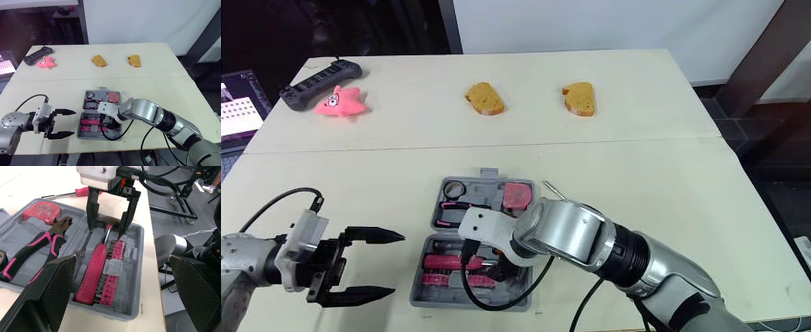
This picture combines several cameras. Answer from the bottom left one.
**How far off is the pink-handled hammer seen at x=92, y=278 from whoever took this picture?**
18.6 cm

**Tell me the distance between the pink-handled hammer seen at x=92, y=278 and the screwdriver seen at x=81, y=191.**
25.9 cm

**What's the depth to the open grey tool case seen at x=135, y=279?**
20.7 cm

